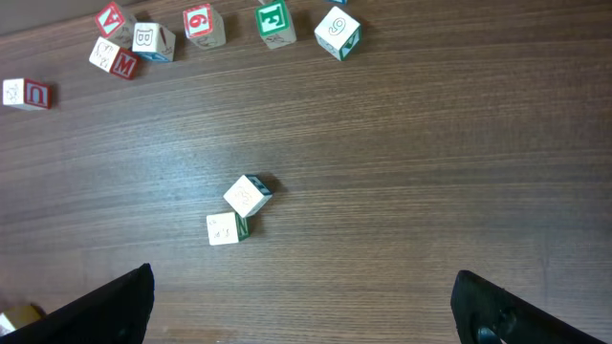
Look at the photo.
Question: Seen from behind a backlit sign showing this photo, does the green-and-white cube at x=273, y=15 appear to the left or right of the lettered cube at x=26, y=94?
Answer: left

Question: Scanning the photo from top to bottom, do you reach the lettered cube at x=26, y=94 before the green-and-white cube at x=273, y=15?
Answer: no

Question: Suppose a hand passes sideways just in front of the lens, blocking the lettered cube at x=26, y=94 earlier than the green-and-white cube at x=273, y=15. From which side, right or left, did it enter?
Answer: left

